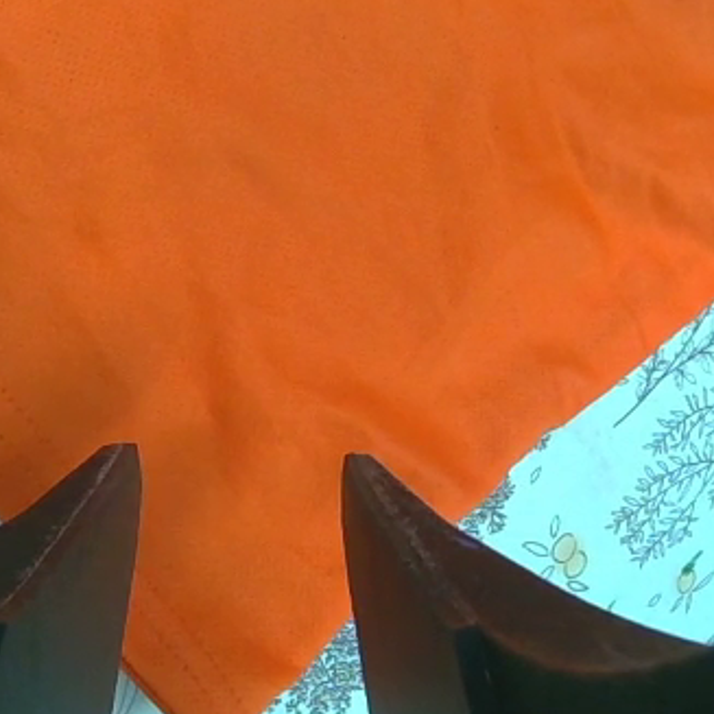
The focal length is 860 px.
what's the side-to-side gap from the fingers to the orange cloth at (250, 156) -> Right: 0.002 m.
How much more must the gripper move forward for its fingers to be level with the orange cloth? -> 0.084 m.
